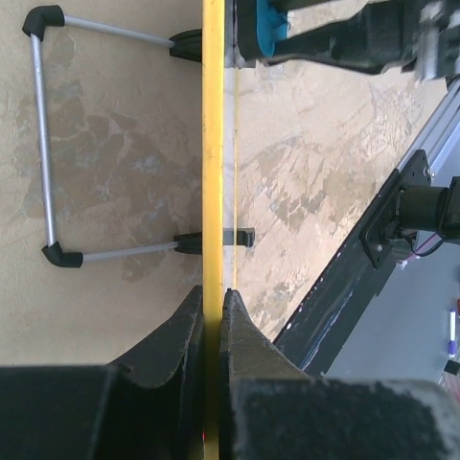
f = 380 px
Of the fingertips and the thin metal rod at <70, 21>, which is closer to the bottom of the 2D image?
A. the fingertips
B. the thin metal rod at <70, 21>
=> A.
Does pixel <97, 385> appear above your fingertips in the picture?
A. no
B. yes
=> A.
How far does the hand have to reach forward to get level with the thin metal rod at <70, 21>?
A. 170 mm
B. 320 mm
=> A.
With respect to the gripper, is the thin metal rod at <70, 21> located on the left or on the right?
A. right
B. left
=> B.
